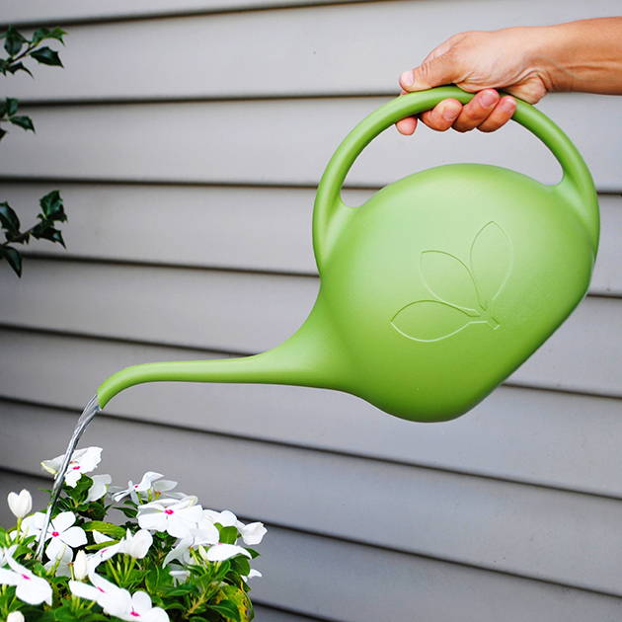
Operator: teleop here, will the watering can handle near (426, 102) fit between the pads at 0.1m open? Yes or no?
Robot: no
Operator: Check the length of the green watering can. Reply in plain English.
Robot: I'd put the green watering can at 0.408m.
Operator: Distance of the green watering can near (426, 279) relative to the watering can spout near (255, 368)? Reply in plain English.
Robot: My estimate is 0.159m.
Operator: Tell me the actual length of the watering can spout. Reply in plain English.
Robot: 0.193m end to end.
